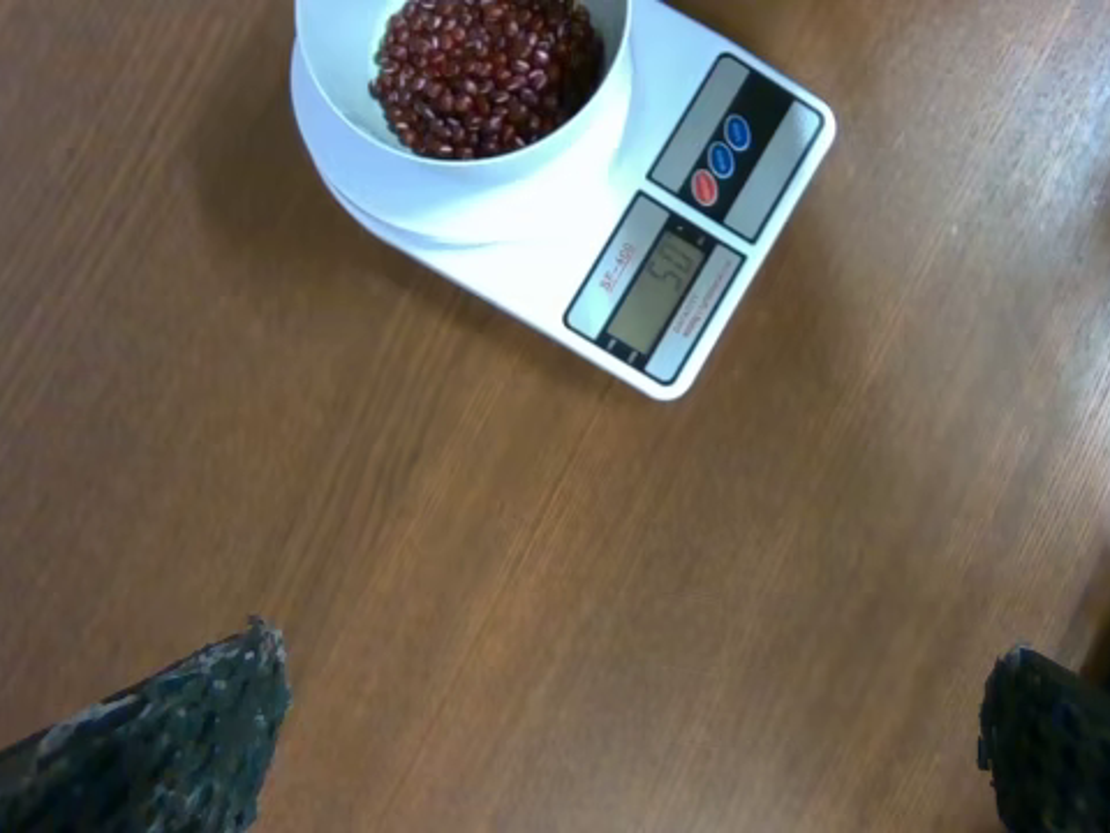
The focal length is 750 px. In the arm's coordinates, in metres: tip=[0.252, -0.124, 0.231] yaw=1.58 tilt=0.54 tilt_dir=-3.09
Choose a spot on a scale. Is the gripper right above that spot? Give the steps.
Scale: pixel (611, 241)
Going straight down, the gripper lands at: (658, 541)
Error right in the image ≈ -0.021 m
Error up in the image ≈ 0.129 m
Image right, in the arm's axes = (cos(yaw), sin(yaw)) = (cos(1.58), sin(1.58)) = (-0.009, 1.000)
Image up, in the arm's axes = (-sin(yaw), cos(yaw)) = (-1.000, -0.009)
Move = error right * image right + error up * image up = -0.021 * (-0.009, 1.000) + 0.129 * (-1.000, -0.009) = (-0.129, -0.022) m
Target = tip + move = (0.252, -0.124) + (-0.129, -0.022) = (0.123, -0.146) m
Length of the move = sqrt((-0.129)^2 + (-0.022)^2) = 0.131 m
Lined up (within 0.02 m)? 0.131 >= 0.02, so no
